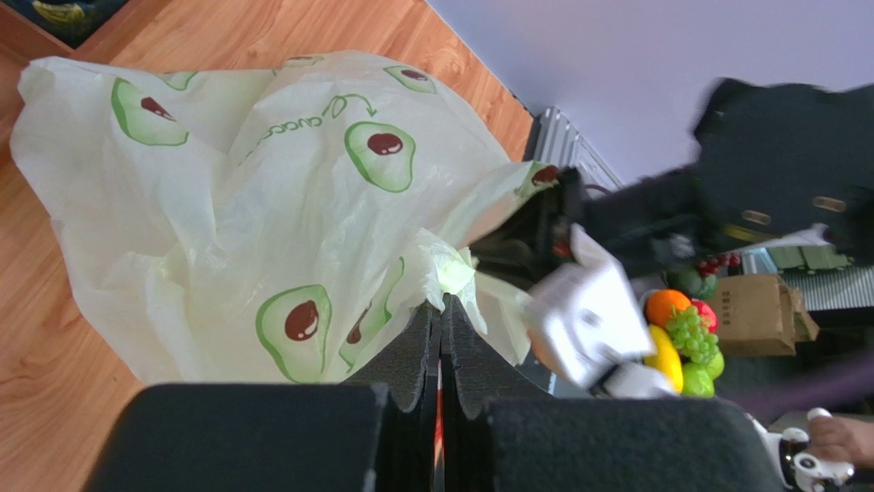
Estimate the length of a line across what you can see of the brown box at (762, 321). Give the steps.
Actual size ≈ 53.9 cm
Endpoints: (761, 275), (764, 355)
Apparent size = √((764 − 761)² + (355 − 275)²) = 80 px
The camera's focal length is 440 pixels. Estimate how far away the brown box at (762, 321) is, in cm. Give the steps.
Depth = focal length × actual size / apparent size = 440 × 53.9 / 80 = 296.4 cm
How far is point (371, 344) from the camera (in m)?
0.167
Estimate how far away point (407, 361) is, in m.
0.090
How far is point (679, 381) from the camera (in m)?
0.736
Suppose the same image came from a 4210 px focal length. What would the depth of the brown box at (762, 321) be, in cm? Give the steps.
Depth = focal length × actual size / apparent size = 4210 × 53.9 / 80 = 2836.5 cm
